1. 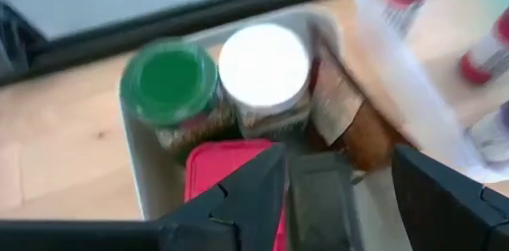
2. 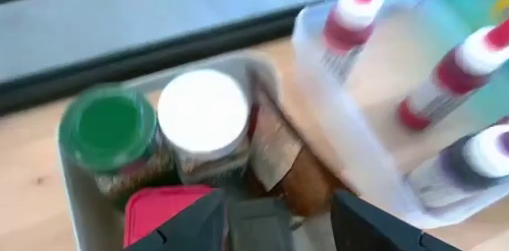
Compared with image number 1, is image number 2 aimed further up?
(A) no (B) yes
(B)
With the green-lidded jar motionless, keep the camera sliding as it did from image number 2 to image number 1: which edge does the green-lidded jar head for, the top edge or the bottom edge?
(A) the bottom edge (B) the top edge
(B)
